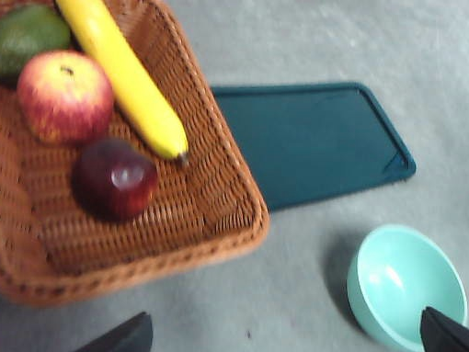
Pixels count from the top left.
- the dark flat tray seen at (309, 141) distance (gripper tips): 40.1 centimeters
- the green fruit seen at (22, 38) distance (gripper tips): 34.6 centimeters
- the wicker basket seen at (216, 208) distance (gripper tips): 26.4 centimeters
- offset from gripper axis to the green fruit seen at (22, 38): left 21.3 centimeters, then up 9.1 centimeters
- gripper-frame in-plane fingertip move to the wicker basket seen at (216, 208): left 6.6 centimeters, then down 4.9 centimeters
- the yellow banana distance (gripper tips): 32.4 centimeters
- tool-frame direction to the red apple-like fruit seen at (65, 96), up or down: up
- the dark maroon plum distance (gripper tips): 22.7 centimeters
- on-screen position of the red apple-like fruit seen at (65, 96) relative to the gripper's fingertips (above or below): above
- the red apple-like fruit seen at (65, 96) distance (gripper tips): 27.8 centimeters
